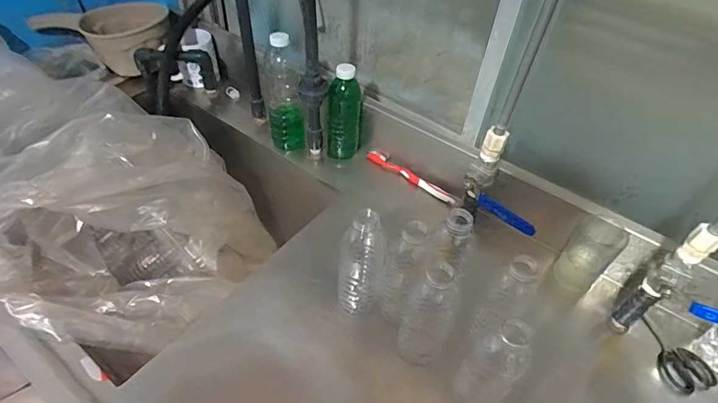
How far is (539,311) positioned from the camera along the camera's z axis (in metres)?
0.671

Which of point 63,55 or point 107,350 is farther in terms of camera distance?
point 63,55

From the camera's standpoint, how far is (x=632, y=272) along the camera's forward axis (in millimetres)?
617

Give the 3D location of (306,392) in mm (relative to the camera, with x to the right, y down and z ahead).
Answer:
(-63, 232, 524)

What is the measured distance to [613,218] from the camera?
1.921ft

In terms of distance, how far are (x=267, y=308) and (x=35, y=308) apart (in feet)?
0.992

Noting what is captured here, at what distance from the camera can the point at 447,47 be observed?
764 millimetres

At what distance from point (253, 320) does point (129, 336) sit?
18.0cm

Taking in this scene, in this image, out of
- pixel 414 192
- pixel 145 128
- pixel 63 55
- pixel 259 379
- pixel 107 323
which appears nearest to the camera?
pixel 259 379

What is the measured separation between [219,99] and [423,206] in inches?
21.24

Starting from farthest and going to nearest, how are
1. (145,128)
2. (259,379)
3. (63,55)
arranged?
1. (63,55)
2. (145,128)
3. (259,379)

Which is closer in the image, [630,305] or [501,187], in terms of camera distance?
[630,305]

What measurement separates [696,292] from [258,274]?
604mm

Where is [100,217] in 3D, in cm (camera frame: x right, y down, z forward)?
(-37.2, 2.2, 62.0)

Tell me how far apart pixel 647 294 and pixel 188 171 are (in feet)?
2.260

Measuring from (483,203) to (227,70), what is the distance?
2.239 feet

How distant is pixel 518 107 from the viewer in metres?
0.706

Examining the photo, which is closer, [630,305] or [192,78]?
[630,305]

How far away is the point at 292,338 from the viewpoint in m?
0.561

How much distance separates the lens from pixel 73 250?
83.0 cm

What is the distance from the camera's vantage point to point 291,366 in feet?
1.776

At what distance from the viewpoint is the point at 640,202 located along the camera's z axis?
66.9cm

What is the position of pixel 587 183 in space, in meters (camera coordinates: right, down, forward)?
(0.380, -0.030, 0.718)
